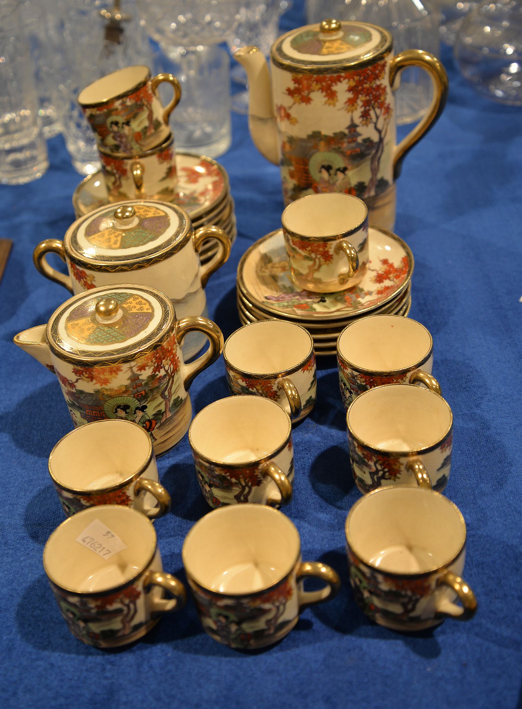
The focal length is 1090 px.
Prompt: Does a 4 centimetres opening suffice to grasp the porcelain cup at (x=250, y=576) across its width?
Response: no

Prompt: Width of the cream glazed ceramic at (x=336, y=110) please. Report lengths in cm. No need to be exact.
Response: 15

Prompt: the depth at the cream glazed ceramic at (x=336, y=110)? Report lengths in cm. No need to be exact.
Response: 73

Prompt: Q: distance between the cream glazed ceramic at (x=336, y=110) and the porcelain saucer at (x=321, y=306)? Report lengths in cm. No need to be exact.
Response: 13

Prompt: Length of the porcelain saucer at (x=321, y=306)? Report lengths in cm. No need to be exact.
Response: 12

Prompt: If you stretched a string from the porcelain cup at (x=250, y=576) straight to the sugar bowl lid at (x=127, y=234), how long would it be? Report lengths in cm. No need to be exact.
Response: 24

